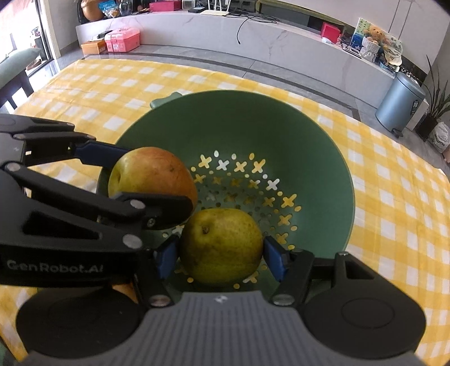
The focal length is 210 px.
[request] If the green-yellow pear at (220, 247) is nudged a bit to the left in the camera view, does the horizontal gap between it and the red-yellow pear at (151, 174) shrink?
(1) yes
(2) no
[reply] 1
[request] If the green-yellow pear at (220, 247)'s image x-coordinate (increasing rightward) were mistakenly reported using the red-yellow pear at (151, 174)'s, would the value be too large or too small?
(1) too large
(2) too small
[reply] 2
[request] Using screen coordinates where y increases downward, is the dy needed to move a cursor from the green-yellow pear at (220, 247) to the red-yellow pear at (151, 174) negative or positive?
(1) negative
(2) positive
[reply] 1
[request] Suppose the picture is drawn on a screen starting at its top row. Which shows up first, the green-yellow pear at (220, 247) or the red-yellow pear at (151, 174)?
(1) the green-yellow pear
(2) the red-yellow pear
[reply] 2
